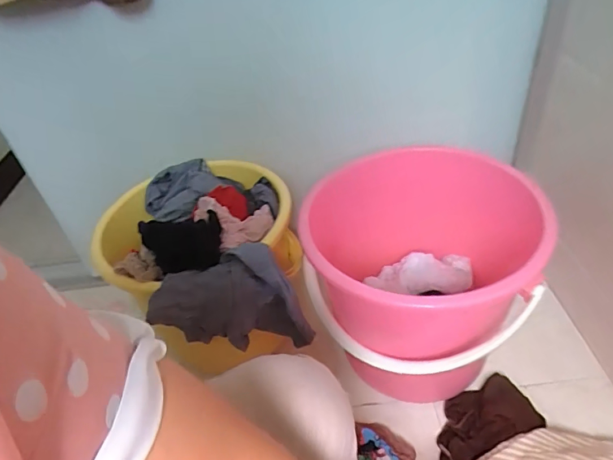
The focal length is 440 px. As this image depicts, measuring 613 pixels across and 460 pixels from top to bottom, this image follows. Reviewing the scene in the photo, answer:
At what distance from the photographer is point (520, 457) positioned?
2.018 feet

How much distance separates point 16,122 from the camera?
0.98 meters

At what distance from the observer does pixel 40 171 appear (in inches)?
41.68

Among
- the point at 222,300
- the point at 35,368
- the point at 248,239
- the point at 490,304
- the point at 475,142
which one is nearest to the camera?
the point at 35,368

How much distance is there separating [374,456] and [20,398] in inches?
24.09

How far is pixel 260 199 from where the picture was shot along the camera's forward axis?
0.76 meters

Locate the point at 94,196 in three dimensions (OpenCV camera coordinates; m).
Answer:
(-0.548, -0.087, 1.133)

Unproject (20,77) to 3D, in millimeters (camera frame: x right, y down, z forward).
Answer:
(-583, -311, 892)

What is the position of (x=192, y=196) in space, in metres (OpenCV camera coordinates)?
(-0.205, -0.059, 0.786)

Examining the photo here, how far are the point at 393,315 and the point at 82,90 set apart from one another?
698mm

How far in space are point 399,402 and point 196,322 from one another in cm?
37.8

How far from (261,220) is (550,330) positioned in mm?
565

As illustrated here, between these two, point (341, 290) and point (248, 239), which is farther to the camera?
point (248, 239)

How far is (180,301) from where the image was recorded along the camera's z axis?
59.9cm

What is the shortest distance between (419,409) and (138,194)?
0.63m

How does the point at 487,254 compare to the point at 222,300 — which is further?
the point at 487,254

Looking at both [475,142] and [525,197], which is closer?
[525,197]

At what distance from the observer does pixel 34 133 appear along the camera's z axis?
0.98 metres

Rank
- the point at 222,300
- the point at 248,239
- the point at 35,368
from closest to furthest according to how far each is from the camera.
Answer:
the point at 35,368
the point at 222,300
the point at 248,239

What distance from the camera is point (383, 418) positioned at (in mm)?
745

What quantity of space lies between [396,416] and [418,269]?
252 millimetres

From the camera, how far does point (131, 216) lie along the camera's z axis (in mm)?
828

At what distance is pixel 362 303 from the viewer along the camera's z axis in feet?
1.78
